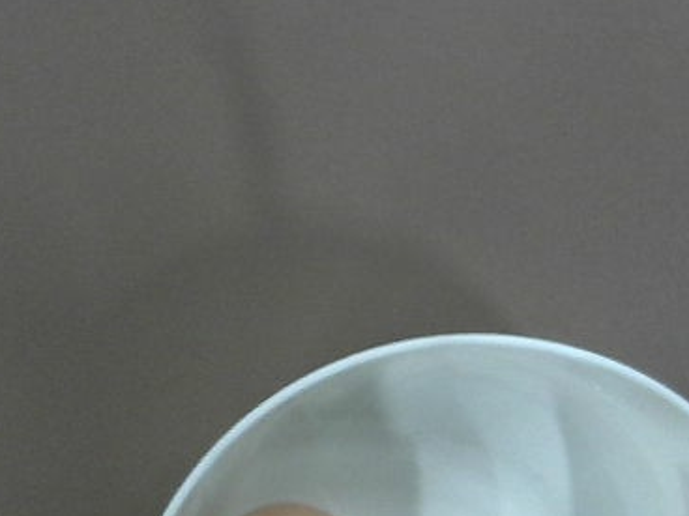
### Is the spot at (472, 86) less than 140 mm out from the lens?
no

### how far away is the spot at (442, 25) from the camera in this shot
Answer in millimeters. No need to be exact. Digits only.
208

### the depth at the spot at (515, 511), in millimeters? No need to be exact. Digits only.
210

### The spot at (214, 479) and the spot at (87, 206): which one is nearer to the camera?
spot at (214, 479)

